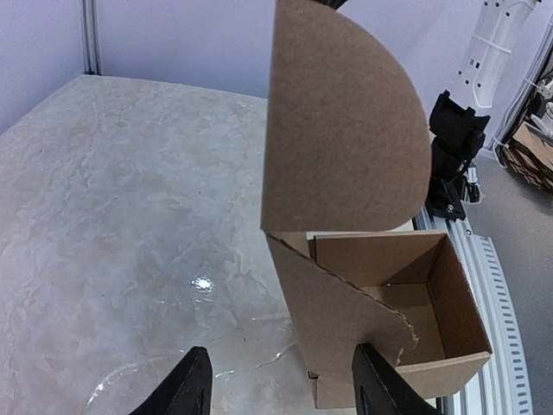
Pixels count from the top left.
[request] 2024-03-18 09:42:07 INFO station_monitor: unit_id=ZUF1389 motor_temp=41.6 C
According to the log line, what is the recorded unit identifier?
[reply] The recorded unit identifier is ZUF1389.
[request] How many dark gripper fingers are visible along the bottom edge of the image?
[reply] Two dark gripper fingers are visible along the bottom edge.
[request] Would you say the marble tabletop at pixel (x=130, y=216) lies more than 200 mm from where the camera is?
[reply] yes
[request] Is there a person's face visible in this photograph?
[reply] No, there is not.
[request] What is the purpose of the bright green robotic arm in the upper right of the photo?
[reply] The robotic arm in the upper right is white with black parts, not bright green, and its purpose is not evident.
